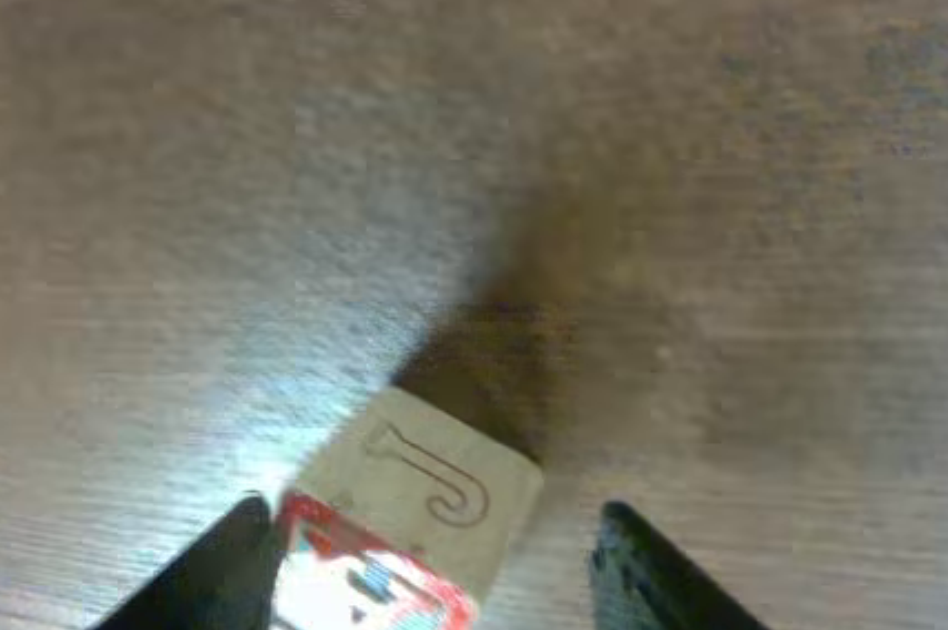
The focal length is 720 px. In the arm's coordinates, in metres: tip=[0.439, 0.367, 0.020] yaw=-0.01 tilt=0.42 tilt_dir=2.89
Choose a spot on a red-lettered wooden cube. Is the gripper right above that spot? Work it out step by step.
Red-lettered wooden cube: pixel (442, 475)
Spot straight below the gripper: (429, 537)
Gap right in the image ≈ -0.002 m
Gap up in the image ≈ 0.003 m
Image right, in the arm's axes = (cos(yaw), sin(yaw)) = (cos(-0.01), sin(-0.01)) = (1.000, -0.010)
Image up, in the arm's axes = (-sin(yaw), cos(yaw)) = (0.010, 1.000)
Move = gap right * image right + gap up * image up = -0.002 * (1.000, -0.010) + 0.003 * (0.010, 1.000) = (-0.002, 0.003) m
Goal = tip + move = (0.439, 0.367) + (-0.002, 0.003) = (0.437, 0.370) m
Length of the move = sqrt((-0.002)^2 + 0.003^2) = 0.004 m
Lined up (within 0.02 m)? 0.004 < 0.02, so yes
